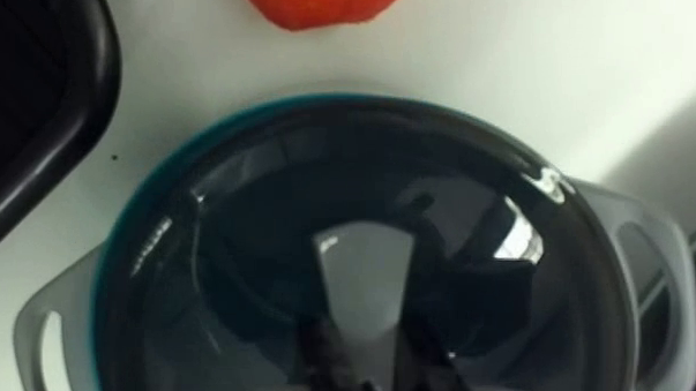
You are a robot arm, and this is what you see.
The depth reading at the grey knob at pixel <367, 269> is 174 mm.
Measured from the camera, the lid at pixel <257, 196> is 179 mm away.
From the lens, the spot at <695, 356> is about 185 mm away.
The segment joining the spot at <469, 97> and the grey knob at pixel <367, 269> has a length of 95 mm.
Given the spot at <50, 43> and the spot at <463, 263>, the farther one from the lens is the spot at <50, 43>.
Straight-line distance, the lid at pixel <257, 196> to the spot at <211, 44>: 85 mm.
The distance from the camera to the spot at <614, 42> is 251 mm.
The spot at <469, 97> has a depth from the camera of 254 mm.
